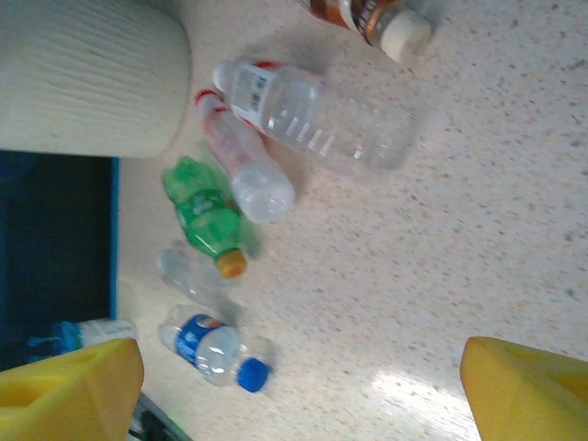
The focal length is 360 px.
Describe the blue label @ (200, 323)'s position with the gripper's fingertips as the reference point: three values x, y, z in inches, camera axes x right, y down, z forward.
(-4.3, 3.1, 12.4)
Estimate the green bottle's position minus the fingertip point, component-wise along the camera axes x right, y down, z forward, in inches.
(-3.5, -1.3, 11.3)
